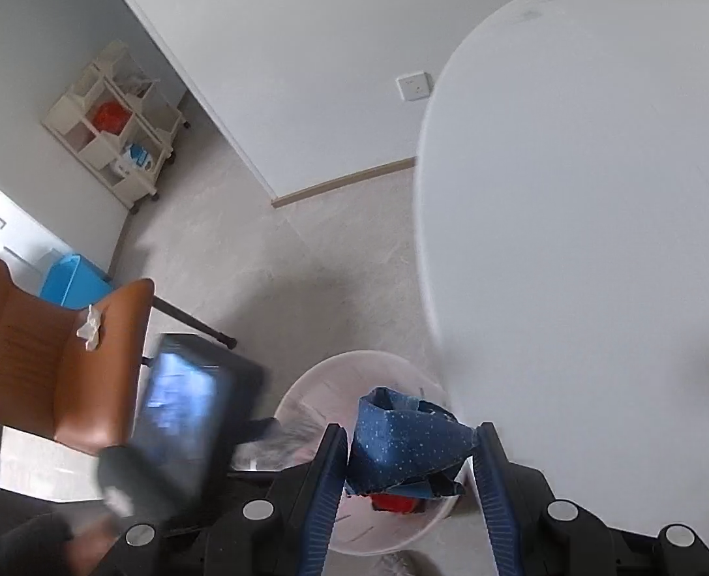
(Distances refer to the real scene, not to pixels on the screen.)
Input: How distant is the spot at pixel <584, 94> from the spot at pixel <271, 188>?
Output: Approx. 125.1 cm.
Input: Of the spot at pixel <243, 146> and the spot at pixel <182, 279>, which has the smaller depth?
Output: The spot at pixel <243, 146>.
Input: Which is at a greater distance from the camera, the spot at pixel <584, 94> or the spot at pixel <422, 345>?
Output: The spot at pixel <422, 345>.
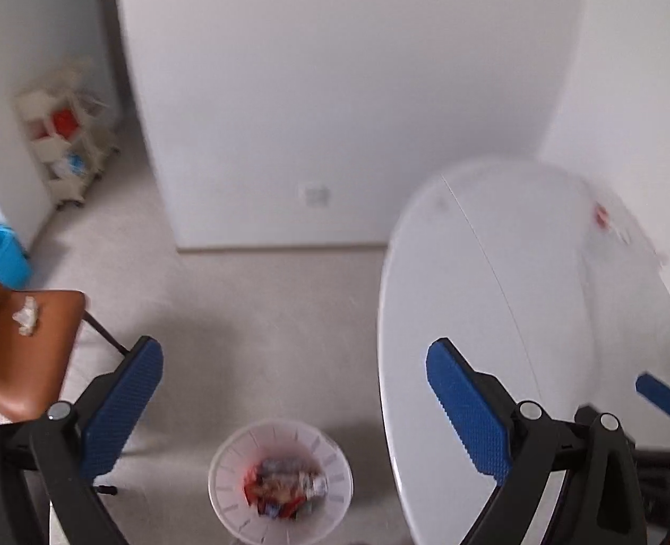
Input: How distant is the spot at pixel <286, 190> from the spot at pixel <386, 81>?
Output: Approx. 55.0 cm.
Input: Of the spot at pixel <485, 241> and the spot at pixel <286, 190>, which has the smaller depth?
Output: The spot at pixel <485, 241>.
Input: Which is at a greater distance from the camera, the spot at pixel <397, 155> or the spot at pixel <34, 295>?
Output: The spot at pixel <397, 155>.
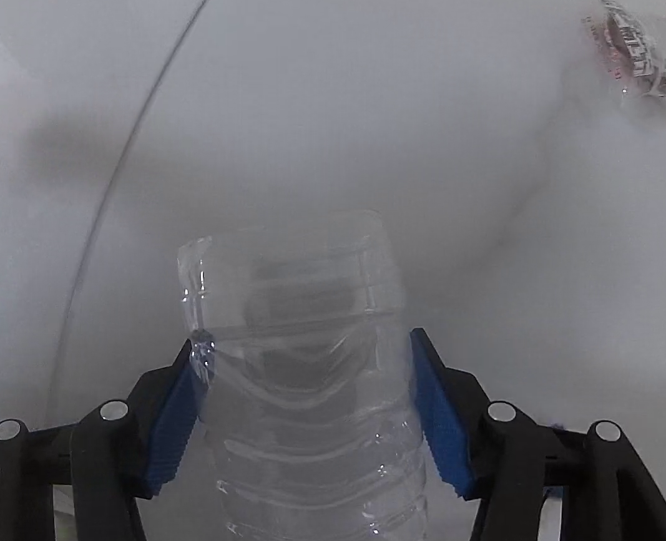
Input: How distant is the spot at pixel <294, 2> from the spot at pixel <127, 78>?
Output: Approx. 9.3 cm.
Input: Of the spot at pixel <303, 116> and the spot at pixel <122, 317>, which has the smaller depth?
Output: The spot at pixel <122, 317>.
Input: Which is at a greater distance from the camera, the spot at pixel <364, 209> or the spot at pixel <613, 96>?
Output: The spot at pixel <613, 96>.
